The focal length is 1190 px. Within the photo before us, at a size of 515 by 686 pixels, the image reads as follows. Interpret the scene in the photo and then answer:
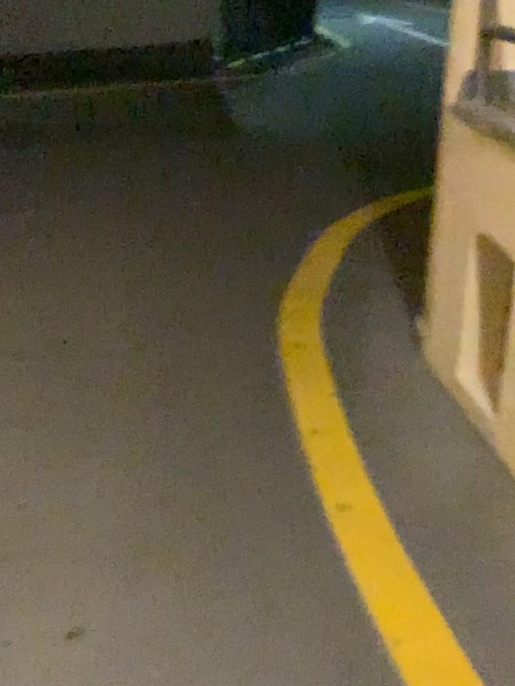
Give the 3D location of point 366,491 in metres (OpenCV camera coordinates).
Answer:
(0.30, 0.41, 3.24)

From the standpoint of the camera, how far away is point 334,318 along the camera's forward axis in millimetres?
4597

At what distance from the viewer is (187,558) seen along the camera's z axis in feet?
9.43

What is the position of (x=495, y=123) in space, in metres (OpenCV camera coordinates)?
(0.69, -0.63, 3.52)

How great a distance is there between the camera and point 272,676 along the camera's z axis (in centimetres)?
243

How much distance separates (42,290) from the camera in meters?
4.83

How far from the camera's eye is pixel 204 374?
13.2 ft

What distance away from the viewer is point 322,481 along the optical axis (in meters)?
3.30

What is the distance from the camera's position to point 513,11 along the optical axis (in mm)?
3891

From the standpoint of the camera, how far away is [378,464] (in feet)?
11.2

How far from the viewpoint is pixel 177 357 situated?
417 centimetres
